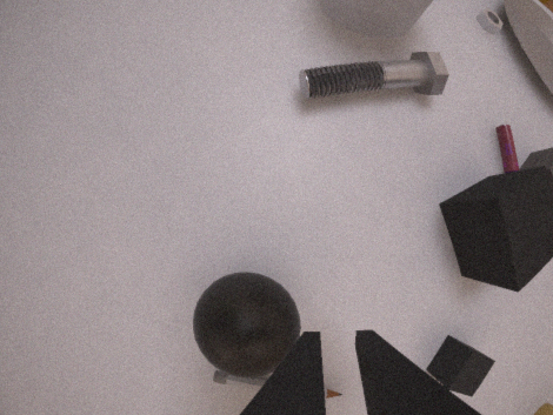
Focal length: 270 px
In camera coordinates, the block seen at (504, 227) has a depth of 10.9 centimetres.
Comparing the ball seen at (246, 325) and the cube seen at (459, 367), the smaller distance from the camera belongs to the ball.
Measured from the camera, the bolt seen at (377, 77) is 14.7 centimetres away.
In this image, the depth of the pencil seen at (253, 383) is roughly 15.2 centimetres.
From the lens, the battery seen at (507, 148) is about 15.9 centimetres away.
The camera is separated from pixel (448, 186) by 16.8 centimetres.
